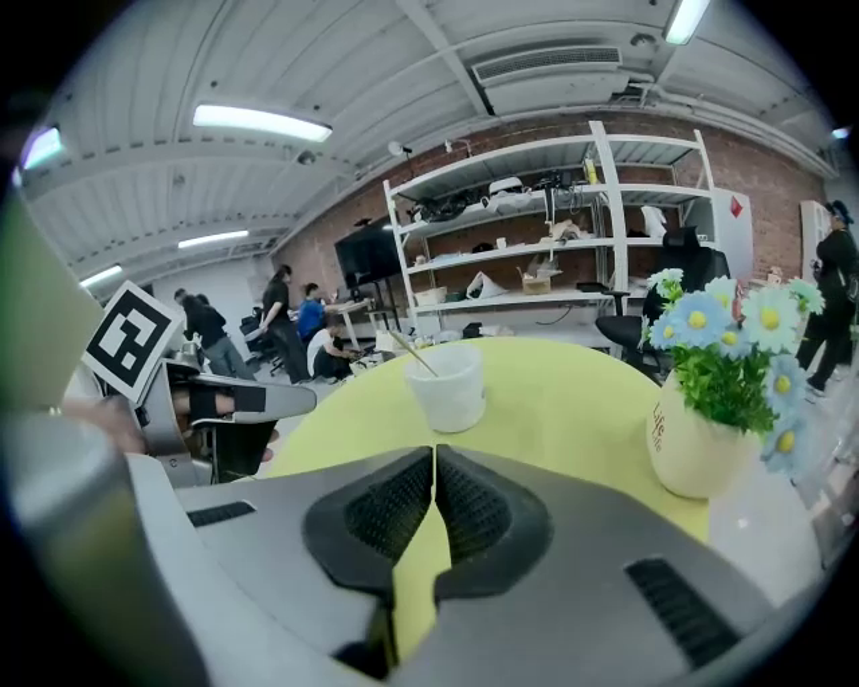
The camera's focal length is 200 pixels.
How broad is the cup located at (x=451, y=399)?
8.7 cm
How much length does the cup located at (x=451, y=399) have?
13.1 cm
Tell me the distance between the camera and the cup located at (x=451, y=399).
23.7 cm
